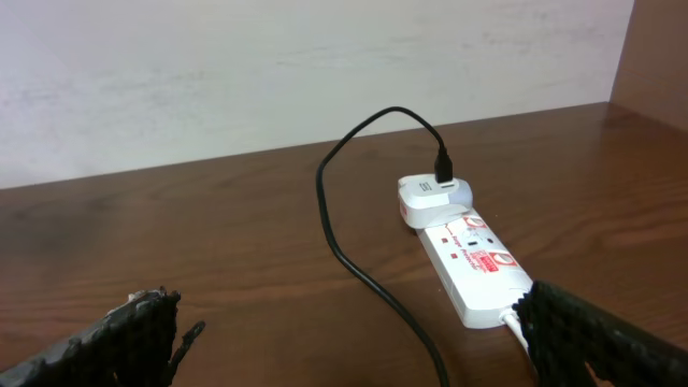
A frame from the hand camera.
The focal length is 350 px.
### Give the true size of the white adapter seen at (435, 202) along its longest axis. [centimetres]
7.0 cm or so.

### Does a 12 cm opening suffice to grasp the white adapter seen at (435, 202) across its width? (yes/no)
Yes.

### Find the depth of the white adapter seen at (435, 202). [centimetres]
Maybe 33.8 cm.

